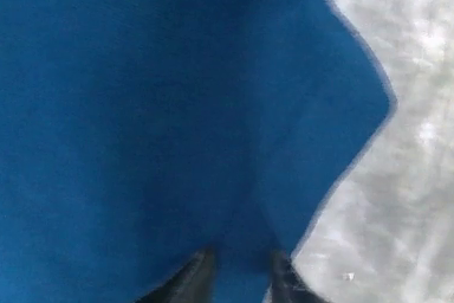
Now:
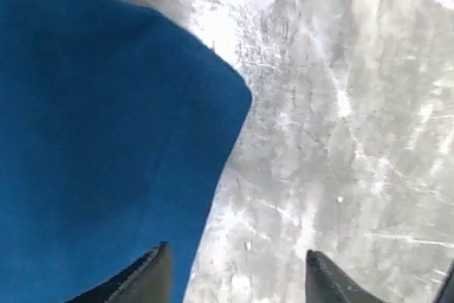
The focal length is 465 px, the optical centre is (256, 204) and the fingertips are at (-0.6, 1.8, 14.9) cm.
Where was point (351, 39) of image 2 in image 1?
out of view
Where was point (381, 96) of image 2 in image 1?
out of view
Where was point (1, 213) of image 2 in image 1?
[76, 193]
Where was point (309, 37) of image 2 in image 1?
out of view
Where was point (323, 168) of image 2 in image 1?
out of view
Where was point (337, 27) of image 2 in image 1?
out of view
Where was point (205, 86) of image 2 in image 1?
[341, 81]
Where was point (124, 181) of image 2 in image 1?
[222, 177]
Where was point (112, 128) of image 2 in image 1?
[223, 112]
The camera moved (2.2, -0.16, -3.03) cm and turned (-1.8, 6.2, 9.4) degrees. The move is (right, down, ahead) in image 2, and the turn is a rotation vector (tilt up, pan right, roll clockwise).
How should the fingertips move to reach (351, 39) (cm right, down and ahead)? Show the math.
Match in image 1: out of view, so can't triangulate
Estimated depth ≈ 16.9 cm
Right of the camera = (x - centre x) * depth / focal length = (351 - 256) * 16.9 / 465 = 3.5 cm
Down from the camera = (y - centre y) * depth / focal length = (39 - 204) * 16.9 / 465 = -6.0 cm
Offset = (right, down, depth) - fingertips = (3.5, -6.0, 16.9) - (-0.6, 1.8, 14.9) = (4.1, -7.8, 2.0) cm
Would the fingertips close on that exact spot? no
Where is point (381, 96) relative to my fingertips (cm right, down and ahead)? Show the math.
Match in image 1: out of view, so can't triangulate
Estimated depth ≈ 18.4 cm
Right of the camera = (x - centre x) * depth / focal length = (381 - 256) * 18.4 / 465 = 4.9 cm
Down from the camera = (y - centre y) * depth / focal length = (96 - 204) * 18.4 / 465 = -4.3 cm
Offset = (right, down, depth) - fingertips = (4.9, -4.3, 18.4) - (-0.6, 1.8, 14.9) = (5.5, -6.1, 3.5) cm
Would the fingertips close on that exact spot? no
